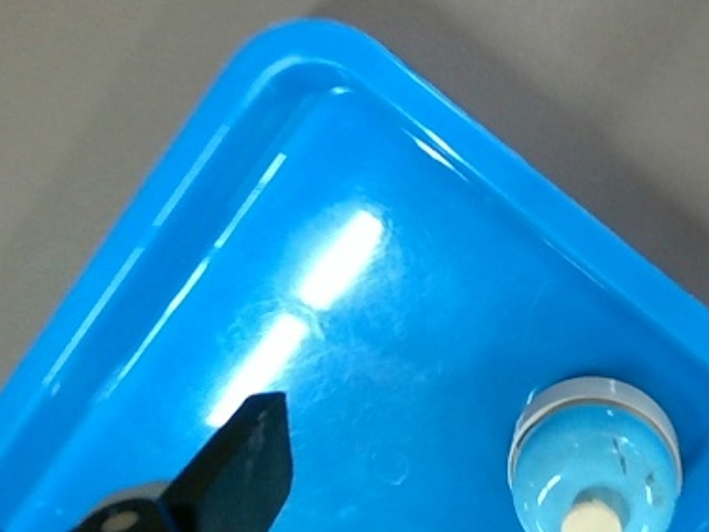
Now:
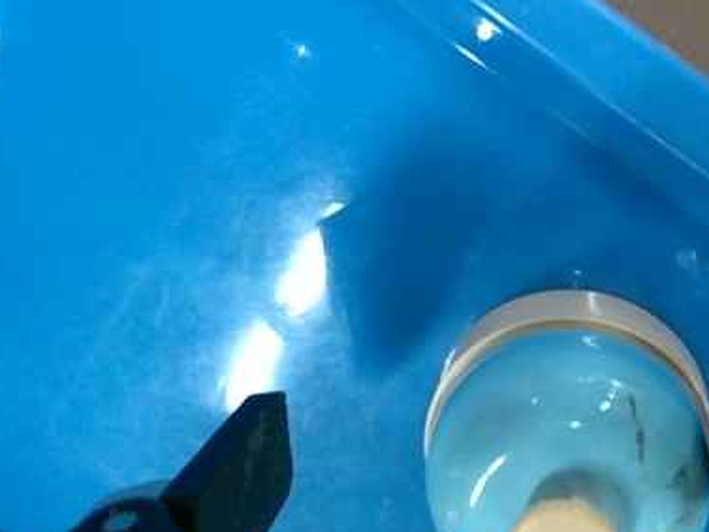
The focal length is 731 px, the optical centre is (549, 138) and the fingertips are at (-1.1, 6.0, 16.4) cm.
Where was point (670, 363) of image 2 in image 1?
[655, 426]
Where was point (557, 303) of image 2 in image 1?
[592, 386]
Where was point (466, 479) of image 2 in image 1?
[537, 488]
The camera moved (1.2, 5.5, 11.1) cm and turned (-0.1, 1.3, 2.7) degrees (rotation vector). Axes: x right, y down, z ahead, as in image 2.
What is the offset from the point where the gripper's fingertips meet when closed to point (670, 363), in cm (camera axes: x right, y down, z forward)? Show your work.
Same point in image 1: (655, 426)
Lens distortion: small
With the camera's turn undone = (655, 426) rotated by (0.1, -1.3, -2.7) degrees = (651, 419)
Shift in y = 419 - 363 = 56 px
Pixels from centre = 419 - 138 = 281 px
Depth = (focal length × move down - pixels from centre × move ahead) / shift = (731 × 5.5 - 281 × 11.1) / 56 = (4020.5 - 3119.1) / 56 = 901.4 / 56 = 16.1 cm
Right of the camera = (x - centre x) × depth / focal length = (670 - 549) × 16.1 / 731 = 2.7 cm
Down from the camera = (y - centre y) × depth / focal length = (363 - 138) × 16.1 / 731 = 5.0 cm
From the fingertips = (right, down, depth) - fingertips = (2.7, 5.0, 16.1) - (-1.1, 6.0, 16.4) = (3.8, -1.0, -0.3) cm
Between the fingers? maybe
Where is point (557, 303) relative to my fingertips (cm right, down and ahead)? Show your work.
Same point in image 1: (592, 386)
Lens distortion: small
With the camera's turn undone = (592, 386) rotated by (0.1, -1.3, -2.7) degrees = (587, 382)
Shift in y = 382 - 303 = 79 px
Pixels from centre = 382 - 138 = 244 px
Depth = (focal length × move down - pixels from centre × move ahead) / shift = (731 × 5.5 - 244 × 11.1) / 79 = (4020.5 - 2708.4) / 79 = 1312.1 / 79 = 16.6 cm
Right of the camera = (x - centre x) × depth / focal length = (557 - 549) × 16.6 / 731 = 0.2 cm
Down from the camera = (y - centre y) × depth / focal length = (303 - 138) × 16.6 / 731 = 3.7 cm
From the fingertips = (right, down, depth) - fingertips = (0.2, 3.7, 16.6) - (-1.1, 6.0, 16.4) = (1.3, -2.3, 0.2) cm
Between the fingers? no
